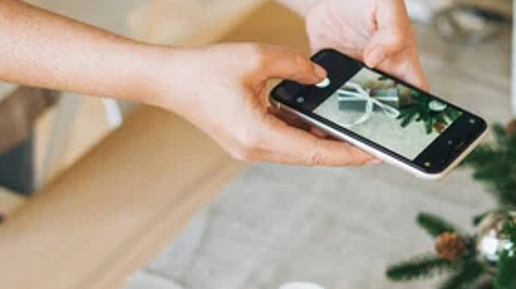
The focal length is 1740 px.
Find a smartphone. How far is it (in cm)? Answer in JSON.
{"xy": [383, 116], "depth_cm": 132.0}
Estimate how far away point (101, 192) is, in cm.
151.2
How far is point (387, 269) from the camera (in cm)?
140.4
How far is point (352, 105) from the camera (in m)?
1.327
